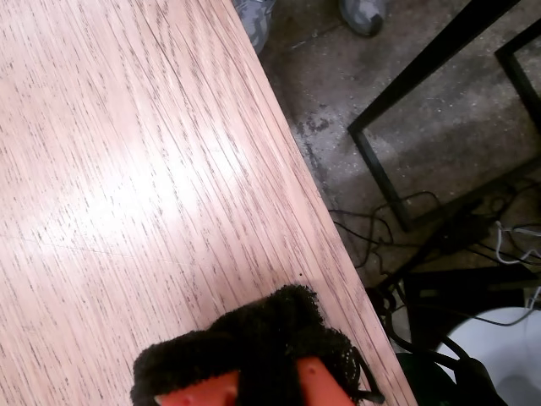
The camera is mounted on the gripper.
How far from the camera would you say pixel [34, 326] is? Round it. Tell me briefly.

9 cm.

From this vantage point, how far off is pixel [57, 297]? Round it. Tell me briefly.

I'd say 9 cm.

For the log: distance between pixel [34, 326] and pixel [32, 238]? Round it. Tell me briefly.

I get 3 cm.

